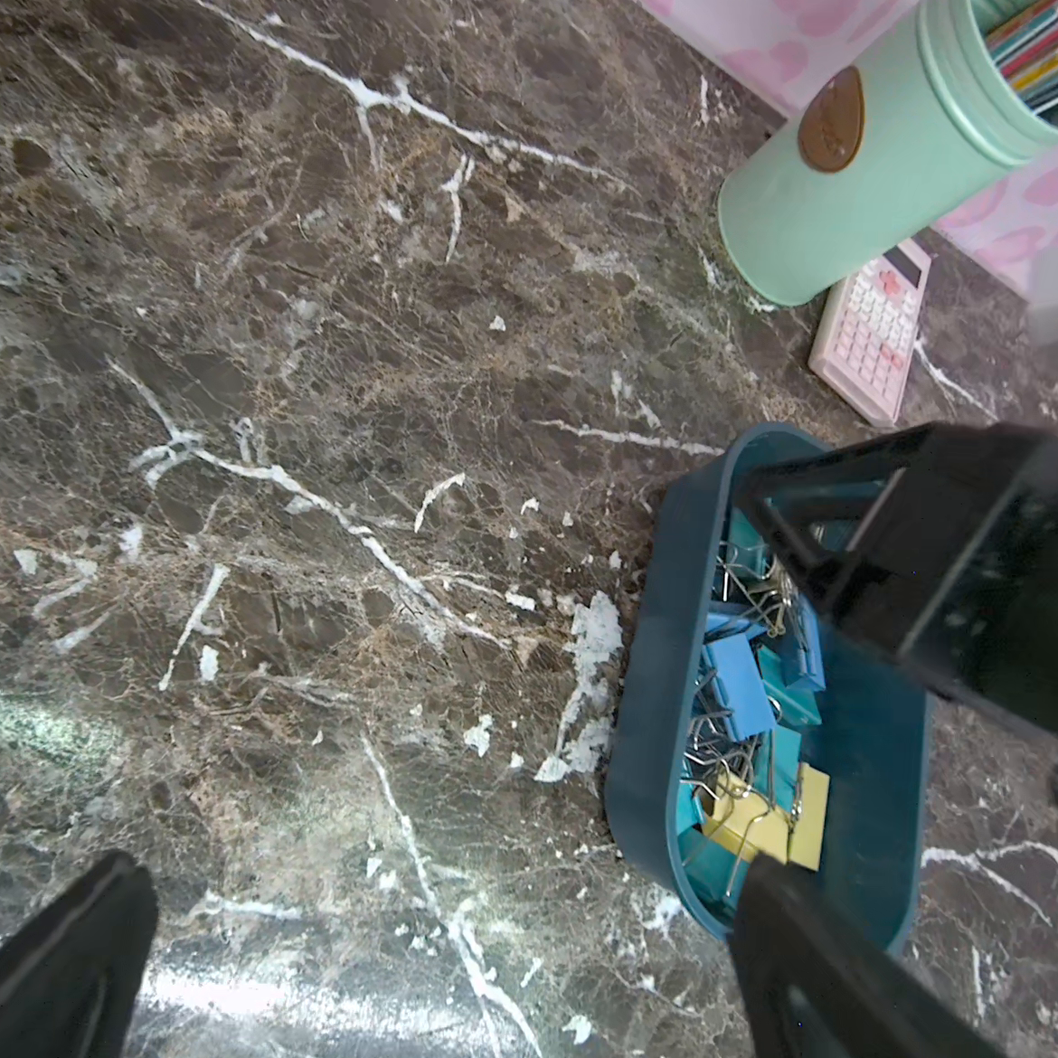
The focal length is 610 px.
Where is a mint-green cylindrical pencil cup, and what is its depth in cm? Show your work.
Position in the image: (920, 126)
Opposite edges: (841, 71), (934, 220)
Size in pixels = sqrt((934 - 841)^2 + (220 - 71)^2) = 176 px
Actual size: about 9.8 cm
Distance from the camera = focal length * actual size / size in pixels = 610 * 9.8 / 176 = 34.0 cm
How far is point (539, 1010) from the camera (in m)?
0.296
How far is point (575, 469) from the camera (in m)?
0.355
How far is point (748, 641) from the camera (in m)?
0.345
